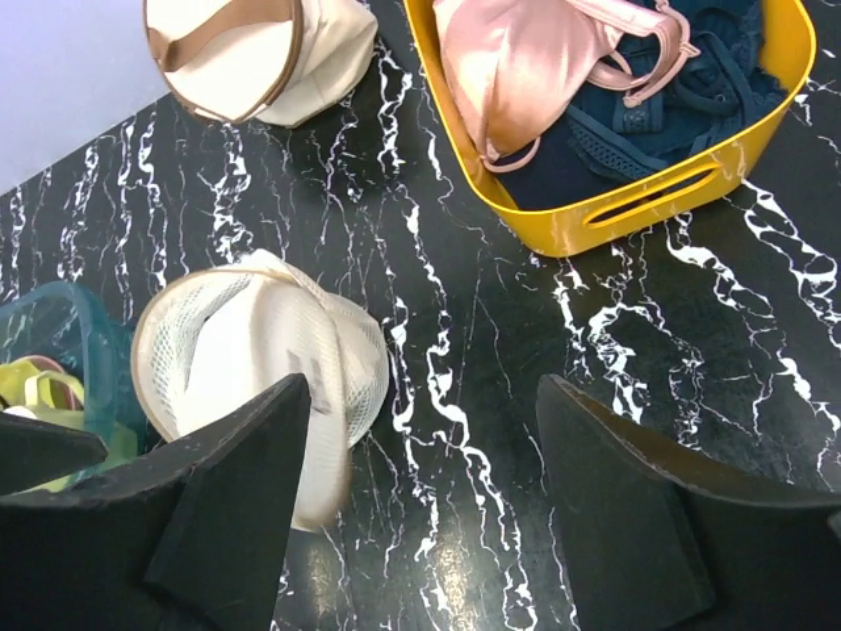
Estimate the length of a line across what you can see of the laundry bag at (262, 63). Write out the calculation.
Real size ≈ 20.5 cm
Edges: (157, 63), (369, 63)
Apparent size = 369 − 157 = 212 px
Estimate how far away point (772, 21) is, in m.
0.308
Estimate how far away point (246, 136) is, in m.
0.610
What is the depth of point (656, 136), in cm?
36.6
